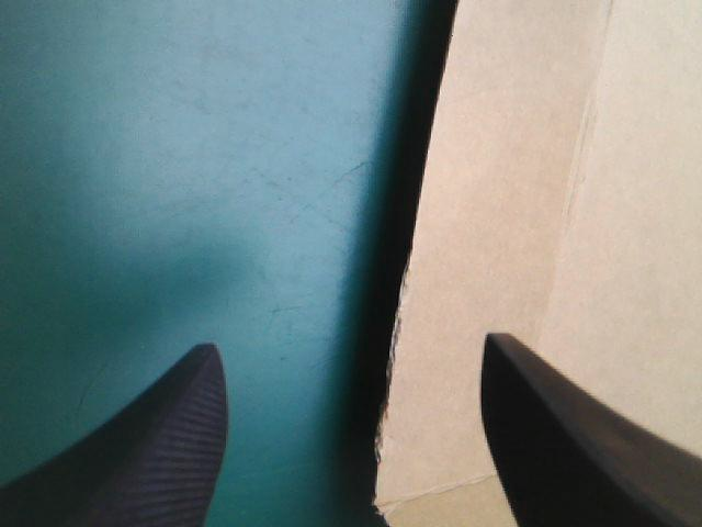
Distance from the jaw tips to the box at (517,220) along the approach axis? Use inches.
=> roughly 5.2 inches
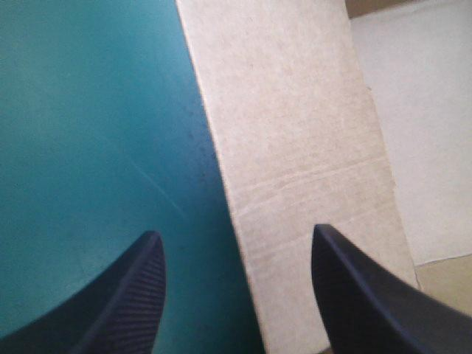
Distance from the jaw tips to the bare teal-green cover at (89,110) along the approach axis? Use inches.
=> roughly 6.6 inches
